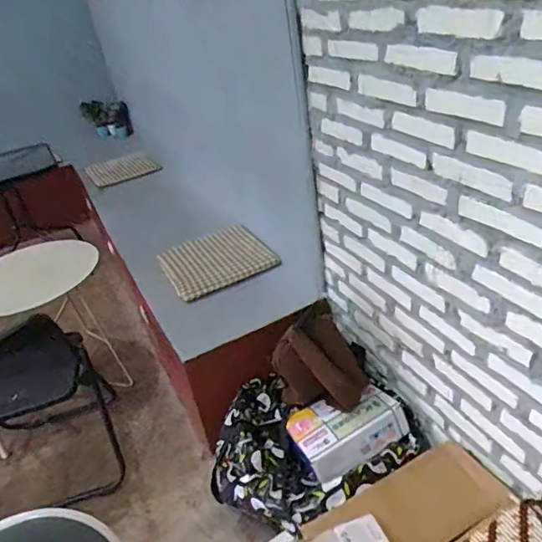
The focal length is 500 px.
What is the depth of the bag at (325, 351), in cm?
142.1
